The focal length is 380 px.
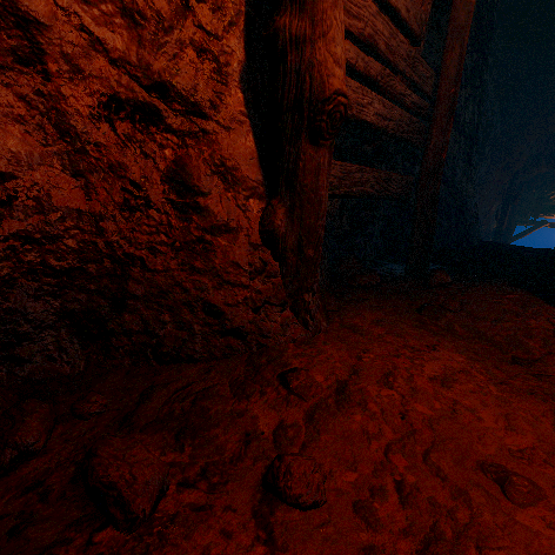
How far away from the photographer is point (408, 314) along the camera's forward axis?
268cm

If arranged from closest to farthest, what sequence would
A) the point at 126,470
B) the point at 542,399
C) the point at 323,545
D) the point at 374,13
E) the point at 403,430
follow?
the point at 323,545, the point at 126,470, the point at 403,430, the point at 542,399, the point at 374,13

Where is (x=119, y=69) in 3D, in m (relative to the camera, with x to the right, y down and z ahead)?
(-0.65, -0.84, 1.60)

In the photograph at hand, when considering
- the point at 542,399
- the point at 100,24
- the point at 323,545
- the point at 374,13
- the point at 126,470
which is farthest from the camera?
the point at 374,13

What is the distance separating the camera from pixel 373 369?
1681mm

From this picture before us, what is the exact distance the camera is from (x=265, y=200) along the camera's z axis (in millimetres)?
1924

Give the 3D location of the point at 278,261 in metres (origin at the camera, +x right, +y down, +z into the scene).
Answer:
(0.00, -0.08, 1.95)

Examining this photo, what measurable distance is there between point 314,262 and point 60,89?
1.30 metres

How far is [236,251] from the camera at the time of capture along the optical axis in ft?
6.02

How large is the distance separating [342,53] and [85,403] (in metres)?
1.82

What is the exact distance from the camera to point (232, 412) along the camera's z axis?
1439mm

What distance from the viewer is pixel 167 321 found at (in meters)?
1.80

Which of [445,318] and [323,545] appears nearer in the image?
[323,545]

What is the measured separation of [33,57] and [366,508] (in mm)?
1889

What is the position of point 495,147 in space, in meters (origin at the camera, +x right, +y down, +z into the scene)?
(5.66, -3.33, 9.97)

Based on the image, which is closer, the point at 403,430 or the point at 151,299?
the point at 403,430

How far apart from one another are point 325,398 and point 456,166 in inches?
250

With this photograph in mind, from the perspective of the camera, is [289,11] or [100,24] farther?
[289,11]

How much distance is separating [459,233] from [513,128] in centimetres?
521

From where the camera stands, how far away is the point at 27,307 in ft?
5.15

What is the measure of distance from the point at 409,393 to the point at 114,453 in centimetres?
115

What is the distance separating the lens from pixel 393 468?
1.17m

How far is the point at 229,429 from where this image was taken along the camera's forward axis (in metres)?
1.33
